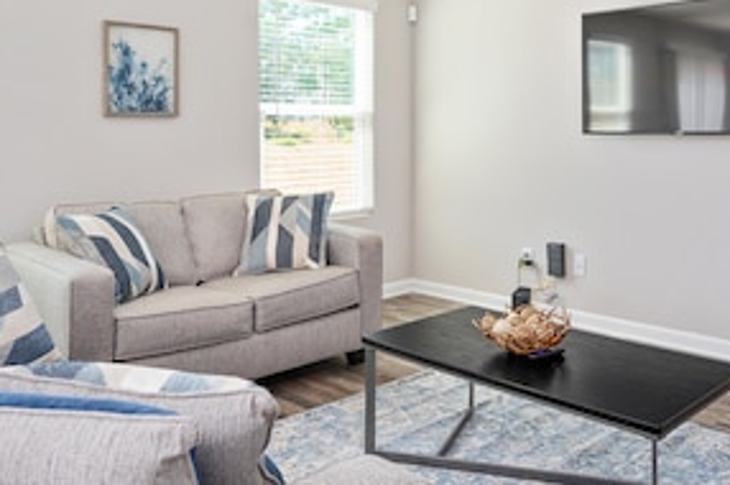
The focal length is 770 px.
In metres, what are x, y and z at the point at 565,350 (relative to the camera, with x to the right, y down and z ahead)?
(0.70, 0.37, 2.64)

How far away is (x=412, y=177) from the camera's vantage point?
5.54 m

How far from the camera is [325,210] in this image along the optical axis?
4.20 meters

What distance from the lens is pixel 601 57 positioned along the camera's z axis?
13.6 ft

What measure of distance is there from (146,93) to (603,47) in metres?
2.49

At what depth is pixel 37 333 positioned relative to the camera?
7.87 ft

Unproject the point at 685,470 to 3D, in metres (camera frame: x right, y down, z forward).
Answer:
(1.13, 0.80, 2.67)

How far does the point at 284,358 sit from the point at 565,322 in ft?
5.24

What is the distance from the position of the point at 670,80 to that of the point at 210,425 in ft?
11.2

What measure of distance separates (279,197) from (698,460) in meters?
2.45

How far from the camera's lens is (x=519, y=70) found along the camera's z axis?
4.68 meters

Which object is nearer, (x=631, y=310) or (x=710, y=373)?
(x=710, y=373)

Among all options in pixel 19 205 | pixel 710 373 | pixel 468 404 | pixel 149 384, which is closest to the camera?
pixel 149 384

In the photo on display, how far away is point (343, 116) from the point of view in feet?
16.9

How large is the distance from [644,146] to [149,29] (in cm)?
273

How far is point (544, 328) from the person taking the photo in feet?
8.20

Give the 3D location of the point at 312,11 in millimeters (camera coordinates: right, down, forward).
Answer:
(-319, -1480, 4885)

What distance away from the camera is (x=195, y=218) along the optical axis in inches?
163

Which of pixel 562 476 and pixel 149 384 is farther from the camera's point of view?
pixel 562 476

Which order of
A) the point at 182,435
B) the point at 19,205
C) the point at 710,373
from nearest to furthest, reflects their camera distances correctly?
the point at 182,435, the point at 710,373, the point at 19,205

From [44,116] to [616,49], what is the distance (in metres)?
2.92

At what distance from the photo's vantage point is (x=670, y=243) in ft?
13.3

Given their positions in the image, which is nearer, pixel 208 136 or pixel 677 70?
pixel 677 70
